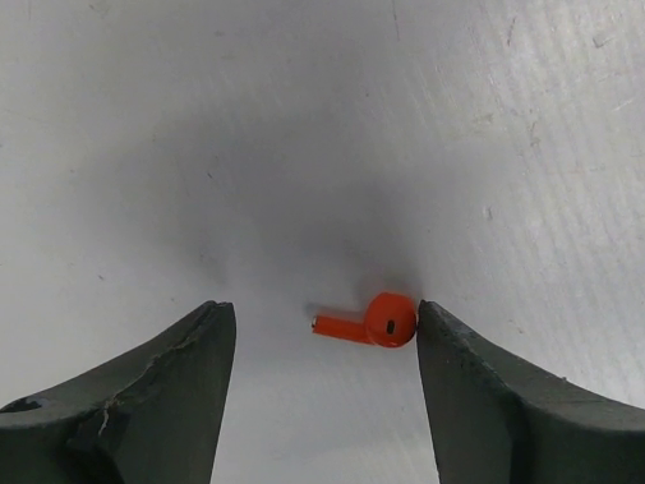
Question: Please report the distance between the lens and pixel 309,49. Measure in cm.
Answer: 13.1 cm.

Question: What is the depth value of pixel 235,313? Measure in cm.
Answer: 16.4 cm.

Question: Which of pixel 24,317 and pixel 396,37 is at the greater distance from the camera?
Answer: Pixel 24,317.

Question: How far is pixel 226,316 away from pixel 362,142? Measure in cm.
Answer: 6.1 cm.

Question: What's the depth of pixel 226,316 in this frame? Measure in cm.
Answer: 14.1 cm.

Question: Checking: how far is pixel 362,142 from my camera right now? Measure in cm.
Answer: 13.7 cm.

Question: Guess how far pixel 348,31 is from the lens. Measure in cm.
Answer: 12.8 cm.

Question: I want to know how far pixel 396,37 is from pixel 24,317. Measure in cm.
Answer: 15.7 cm.

